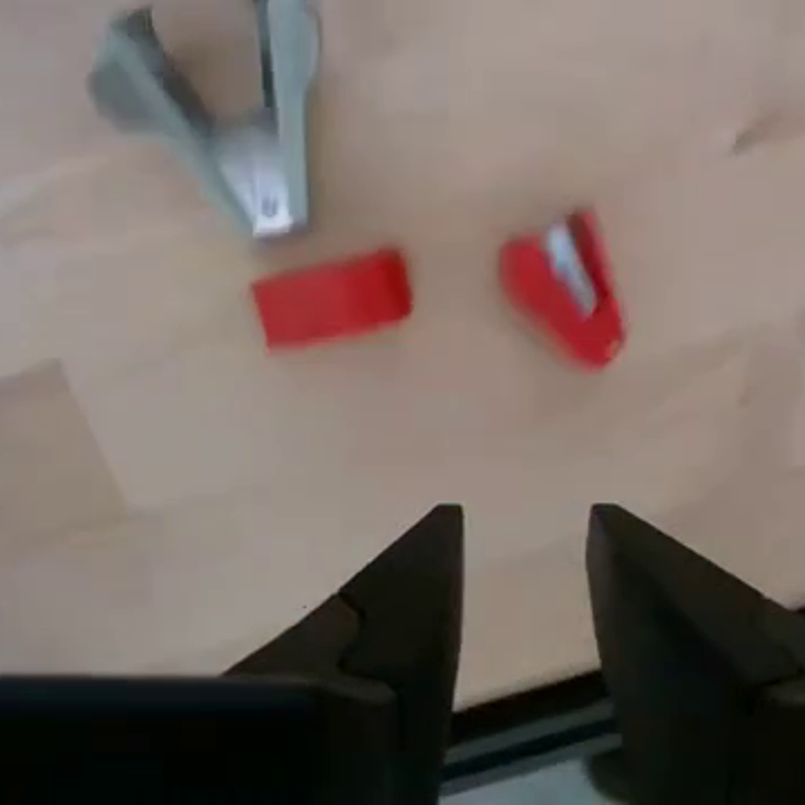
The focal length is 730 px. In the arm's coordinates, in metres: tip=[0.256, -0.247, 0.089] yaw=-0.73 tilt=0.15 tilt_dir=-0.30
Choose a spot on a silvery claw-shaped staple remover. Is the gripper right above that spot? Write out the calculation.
Silvery claw-shaped staple remover: at (231, 133)
Going straight down, the gripper lands at: (445, 377)
Gap right in the image ≈ -0.053 m
Gap up in the image ≈ 0.065 m
Image right, in the arm's axes = (cos(yaw), sin(yaw)) = (cos(-0.73), sin(-0.73)) = (0.745, -0.667)
Image up, in the arm's axes = (-sin(yaw), cos(yaw)) = (0.667, 0.745)
Move = gap right × image right + gap up × image up = -0.053 × (0.745, -0.667) + 0.065 × (0.667, 0.745) = (0.004, 0.084) m
Target = tip + move = (0.256, -0.247) + (0.004, 0.084) = (0.260, -0.163) m
Distance to move = √(0.004² + 0.084²) = 0.084 m
Lined up (within 0.02 m)? 0.084 ≥ 0.02, so no
